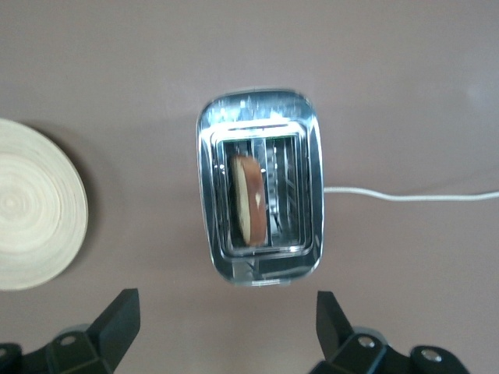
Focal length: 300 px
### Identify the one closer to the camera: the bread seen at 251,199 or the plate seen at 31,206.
The bread

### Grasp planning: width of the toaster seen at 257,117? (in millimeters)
About 156mm

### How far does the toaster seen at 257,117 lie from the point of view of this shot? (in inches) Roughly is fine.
About 14in

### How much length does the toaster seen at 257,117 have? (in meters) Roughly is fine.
About 0.25m

